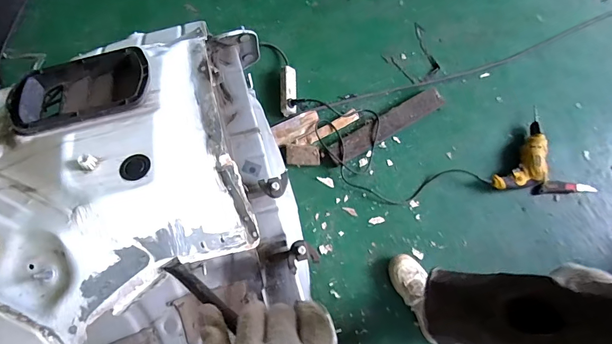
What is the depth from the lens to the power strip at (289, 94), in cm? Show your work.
Edge pixels: (287, 65), (288, 117)
Real size across the line of sight: about 17.9 cm
Apparent size = sqrt((288 - 287)^2 + (117 - 65)^2) = 52 px
Focal length: about 370 px
Depth = focal length * real size / apparent size = 370 * 17.9 / 52 = 127.4 cm
